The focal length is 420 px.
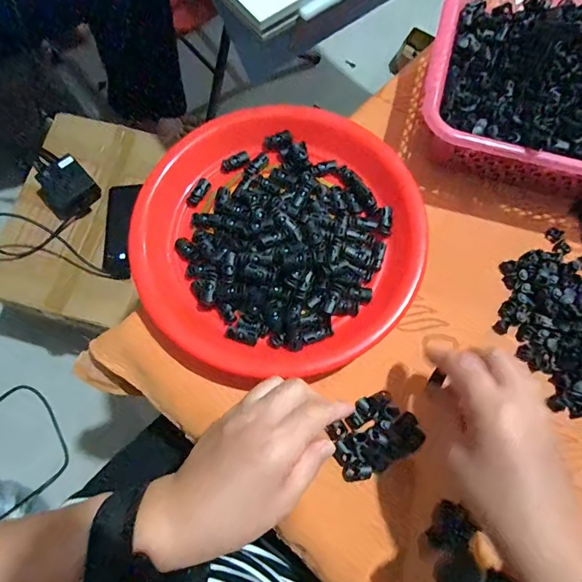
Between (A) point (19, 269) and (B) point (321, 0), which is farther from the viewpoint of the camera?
(A) point (19, 269)

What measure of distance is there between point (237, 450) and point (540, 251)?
34.2cm

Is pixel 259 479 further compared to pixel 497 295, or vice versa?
pixel 497 295

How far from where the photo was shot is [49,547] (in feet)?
0.82

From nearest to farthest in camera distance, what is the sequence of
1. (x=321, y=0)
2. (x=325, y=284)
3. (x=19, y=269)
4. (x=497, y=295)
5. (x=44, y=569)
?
(x=44, y=569) < (x=325, y=284) < (x=497, y=295) < (x=321, y=0) < (x=19, y=269)

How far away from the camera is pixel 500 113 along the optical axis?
392 mm

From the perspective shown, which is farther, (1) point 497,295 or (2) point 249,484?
(1) point 497,295

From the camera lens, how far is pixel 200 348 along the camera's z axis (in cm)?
35.2

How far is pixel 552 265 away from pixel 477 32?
0.25m

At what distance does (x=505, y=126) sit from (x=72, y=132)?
0.78m

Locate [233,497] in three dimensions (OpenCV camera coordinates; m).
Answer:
(-0.036, 0.130, 0.263)

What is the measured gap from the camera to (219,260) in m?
0.37

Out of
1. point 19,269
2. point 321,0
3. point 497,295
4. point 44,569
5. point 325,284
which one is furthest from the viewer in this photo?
point 19,269

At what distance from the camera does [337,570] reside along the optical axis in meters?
0.33

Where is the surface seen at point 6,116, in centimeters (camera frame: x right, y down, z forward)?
(-65.8, -40.5, 97.0)

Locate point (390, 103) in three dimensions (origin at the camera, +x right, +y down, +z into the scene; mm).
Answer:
(109, -206, 460)

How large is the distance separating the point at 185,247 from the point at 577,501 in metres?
0.40

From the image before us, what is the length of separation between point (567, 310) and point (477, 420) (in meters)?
0.19

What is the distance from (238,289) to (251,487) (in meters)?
0.16

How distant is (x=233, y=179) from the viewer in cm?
41.8

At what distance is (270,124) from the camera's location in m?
0.42

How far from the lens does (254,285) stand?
1.168ft

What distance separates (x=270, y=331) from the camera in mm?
359
